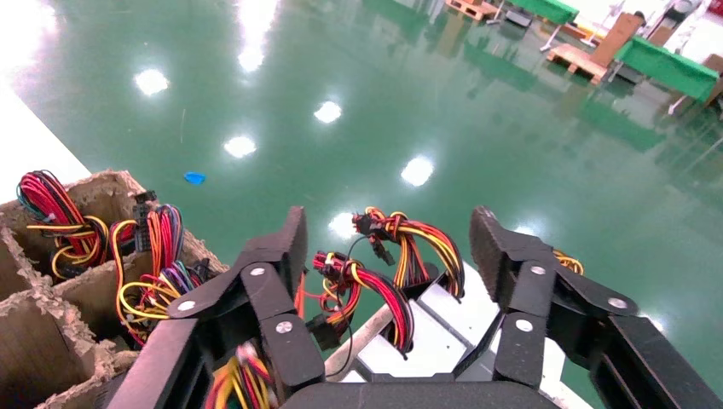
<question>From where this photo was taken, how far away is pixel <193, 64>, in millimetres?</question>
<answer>Depth: 2394 mm.</answer>
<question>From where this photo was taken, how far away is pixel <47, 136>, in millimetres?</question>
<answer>Depth: 737 mm.</answer>
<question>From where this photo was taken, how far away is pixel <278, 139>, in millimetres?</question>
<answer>Depth: 2124 mm.</answer>
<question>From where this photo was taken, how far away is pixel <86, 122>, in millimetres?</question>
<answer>Depth: 1767 mm.</answer>
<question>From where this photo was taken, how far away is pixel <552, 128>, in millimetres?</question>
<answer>Depth: 3523 mm.</answer>
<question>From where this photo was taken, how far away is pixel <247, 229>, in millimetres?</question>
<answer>Depth: 1622 mm.</answer>
